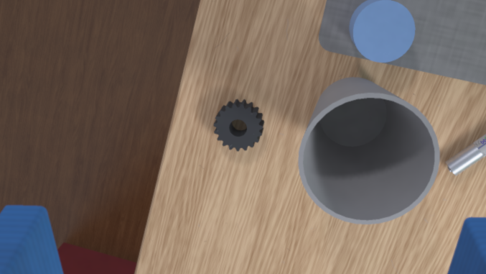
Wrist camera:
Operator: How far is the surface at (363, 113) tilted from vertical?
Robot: 90°
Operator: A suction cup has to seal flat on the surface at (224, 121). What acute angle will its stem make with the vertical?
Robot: 0°
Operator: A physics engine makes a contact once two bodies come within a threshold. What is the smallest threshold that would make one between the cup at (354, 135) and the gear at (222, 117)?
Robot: 0.040 m
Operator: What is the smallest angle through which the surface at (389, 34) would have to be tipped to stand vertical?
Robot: 90°
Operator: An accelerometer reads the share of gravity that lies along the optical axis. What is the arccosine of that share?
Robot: 20°
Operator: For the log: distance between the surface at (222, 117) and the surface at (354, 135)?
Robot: 0.107 m
